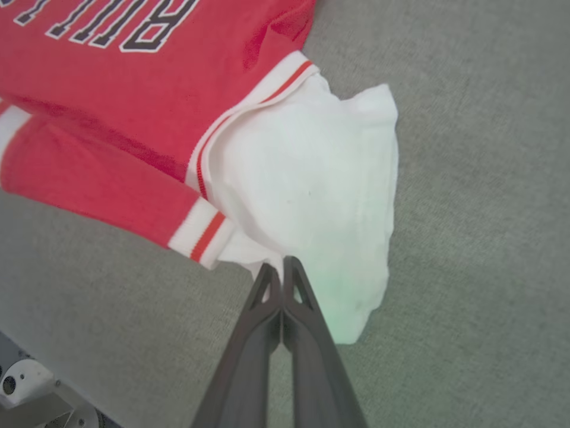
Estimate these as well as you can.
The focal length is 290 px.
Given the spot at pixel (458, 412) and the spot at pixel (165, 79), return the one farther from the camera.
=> spot at pixel (165, 79)
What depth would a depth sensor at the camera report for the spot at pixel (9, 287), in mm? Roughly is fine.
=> 180
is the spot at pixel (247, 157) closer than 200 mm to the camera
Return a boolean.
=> true
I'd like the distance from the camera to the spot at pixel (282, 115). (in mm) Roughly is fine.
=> 161
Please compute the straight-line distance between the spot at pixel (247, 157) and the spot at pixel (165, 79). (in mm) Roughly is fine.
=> 77
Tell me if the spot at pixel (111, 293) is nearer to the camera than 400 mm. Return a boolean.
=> true
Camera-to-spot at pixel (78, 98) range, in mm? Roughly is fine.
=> 178
